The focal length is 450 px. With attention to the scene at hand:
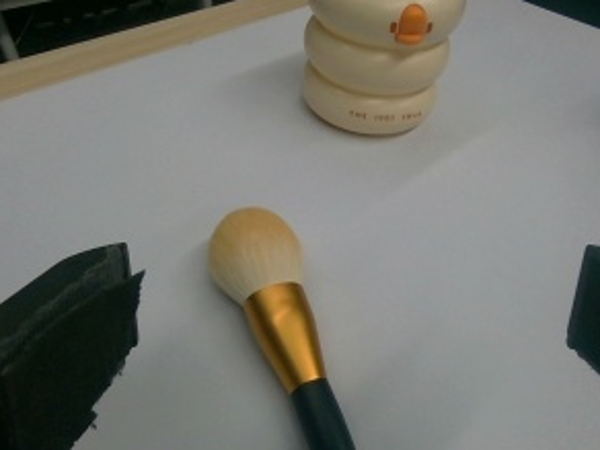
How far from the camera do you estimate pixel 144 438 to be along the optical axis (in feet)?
0.585

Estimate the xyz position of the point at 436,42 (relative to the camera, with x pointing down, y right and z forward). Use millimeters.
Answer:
(-116, 87, 280)

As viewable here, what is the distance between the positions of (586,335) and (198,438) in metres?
0.153

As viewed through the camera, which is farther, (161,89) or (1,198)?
(161,89)

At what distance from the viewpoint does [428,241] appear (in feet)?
0.861

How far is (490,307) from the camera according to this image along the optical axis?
0.233m

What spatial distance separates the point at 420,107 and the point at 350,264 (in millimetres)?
137

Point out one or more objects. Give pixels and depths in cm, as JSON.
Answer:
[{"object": "brush", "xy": [274, 292], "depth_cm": 20.2}]

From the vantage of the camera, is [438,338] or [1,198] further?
[1,198]

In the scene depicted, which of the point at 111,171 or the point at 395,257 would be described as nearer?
the point at 395,257

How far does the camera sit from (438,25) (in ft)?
0.886

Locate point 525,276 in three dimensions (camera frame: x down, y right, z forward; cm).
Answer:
(2.9, 12.8, 24.9)

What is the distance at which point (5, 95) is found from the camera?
14.42 inches

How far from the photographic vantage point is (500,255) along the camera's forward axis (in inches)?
10.15

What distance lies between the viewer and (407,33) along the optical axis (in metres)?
0.262

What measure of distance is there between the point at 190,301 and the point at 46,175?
13.3cm

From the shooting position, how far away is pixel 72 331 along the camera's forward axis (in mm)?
67

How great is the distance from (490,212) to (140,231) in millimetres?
213
